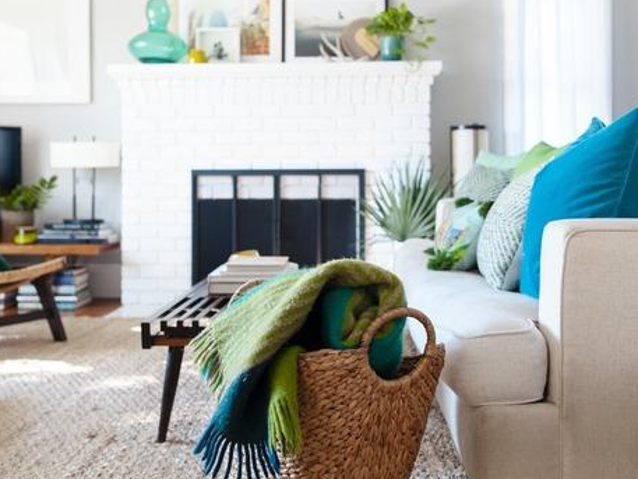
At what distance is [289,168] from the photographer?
183 inches

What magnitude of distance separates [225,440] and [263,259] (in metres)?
1.37

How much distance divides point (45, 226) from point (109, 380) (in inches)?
94.0

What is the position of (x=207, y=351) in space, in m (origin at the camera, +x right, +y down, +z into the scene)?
(-0.22, 0.22, 1.53)

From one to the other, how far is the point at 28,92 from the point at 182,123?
1157mm

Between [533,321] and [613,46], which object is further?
[613,46]

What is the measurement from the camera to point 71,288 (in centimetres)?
473

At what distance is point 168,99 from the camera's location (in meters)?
4.69

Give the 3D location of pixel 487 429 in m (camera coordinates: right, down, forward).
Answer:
(0.34, 0.38, 1.49)

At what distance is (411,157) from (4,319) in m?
2.38

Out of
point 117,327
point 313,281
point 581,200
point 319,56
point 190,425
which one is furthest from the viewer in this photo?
point 319,56

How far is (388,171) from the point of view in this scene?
4.60 meters

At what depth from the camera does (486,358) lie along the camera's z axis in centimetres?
150

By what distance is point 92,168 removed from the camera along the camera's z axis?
193 inches

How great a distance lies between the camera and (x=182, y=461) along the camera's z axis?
2.02 m

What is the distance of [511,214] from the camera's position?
6.97 feet

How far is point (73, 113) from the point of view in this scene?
5.10 m

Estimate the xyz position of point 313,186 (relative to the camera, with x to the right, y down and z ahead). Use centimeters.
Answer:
(-3, -32, 465)

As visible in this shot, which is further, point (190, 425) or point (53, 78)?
point (53, 78)

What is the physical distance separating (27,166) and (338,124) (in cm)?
210

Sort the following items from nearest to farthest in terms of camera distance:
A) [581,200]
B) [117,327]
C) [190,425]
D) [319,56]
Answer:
[581,200] < [190,425] < [117,327] < [319,56]

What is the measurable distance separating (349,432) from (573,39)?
13.0 ft

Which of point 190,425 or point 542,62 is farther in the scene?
point 542,62
